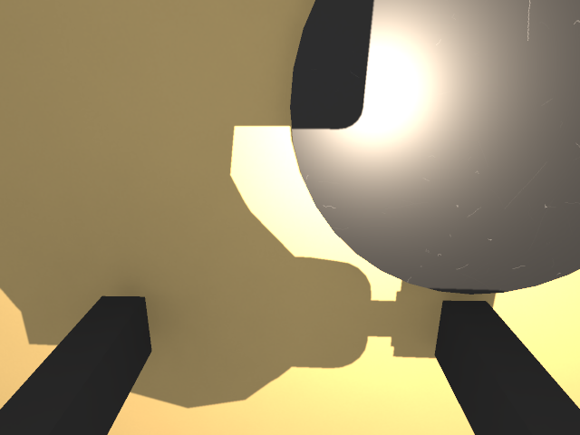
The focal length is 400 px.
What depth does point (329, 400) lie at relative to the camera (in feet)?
0.388

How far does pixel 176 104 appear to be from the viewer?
0.092 metres

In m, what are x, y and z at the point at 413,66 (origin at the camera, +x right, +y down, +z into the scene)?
(0.026, -0.032, 0.083)

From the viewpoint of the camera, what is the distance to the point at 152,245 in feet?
0.341

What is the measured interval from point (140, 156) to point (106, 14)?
31 millimetres

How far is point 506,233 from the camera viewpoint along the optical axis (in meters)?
0.094

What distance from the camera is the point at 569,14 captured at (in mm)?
79

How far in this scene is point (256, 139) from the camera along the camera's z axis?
9.4 cm

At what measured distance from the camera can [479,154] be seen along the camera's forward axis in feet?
0.291

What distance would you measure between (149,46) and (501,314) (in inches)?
4.33

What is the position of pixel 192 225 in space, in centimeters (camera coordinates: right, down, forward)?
(-2.5, 0.2, 10.2)

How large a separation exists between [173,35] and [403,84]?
51 millimetres

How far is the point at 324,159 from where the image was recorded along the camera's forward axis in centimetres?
9.1
